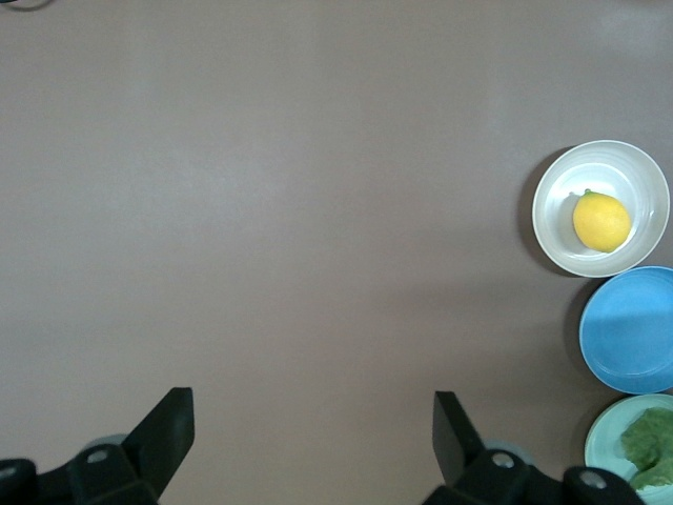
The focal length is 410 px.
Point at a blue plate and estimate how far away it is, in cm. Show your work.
Position in the image: (627, 318)
Endpoints: (626, 271), (626, 391)
Apparent span = 391 − 271 = 120 px
Real span ≈ 18.8 cm
Depth = focal length × real span ÷ apparent span = 410 × 18.8 ÷ 120 = 64.2 cm
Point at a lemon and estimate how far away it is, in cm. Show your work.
Position in the image: (602, 221)
Endpoints: (589, 246), (613, 198)
Apparent span = √((613 − 589)² + (246 − 198)²) = 54 px
Real span ≈ 7.0 cm
Depth = focal length × real span ÷ apparent span = 410 × 7.0 ÷ 54 = 53.1 cm
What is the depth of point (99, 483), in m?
0.10
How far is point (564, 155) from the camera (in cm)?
57.8
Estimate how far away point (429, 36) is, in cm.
58.4
